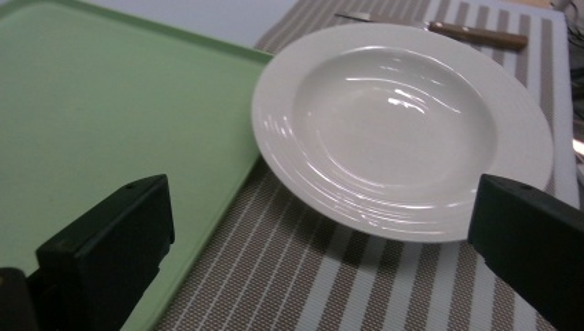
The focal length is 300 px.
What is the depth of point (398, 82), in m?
0.274
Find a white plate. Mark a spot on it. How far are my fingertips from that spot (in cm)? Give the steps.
Where the fingertips would meet: pixel (315, 182), depth ≈ 11.2 cm
White plate: pixel (402, 124), depth ≈ 25.2 cm
Ahead = object depth − fingertip depth = 25.2 − 11.2 = 14.0 cm
Right of the fingertips ≈ 8.5 cm
Down from the fingertips ≈ -4.0 cm
Distance = √(ahead² + right² + down²) = √(14.0² + 8.5² + (-4.0)²) = 16.9 cm
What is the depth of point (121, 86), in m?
0.286
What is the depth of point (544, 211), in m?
0.067
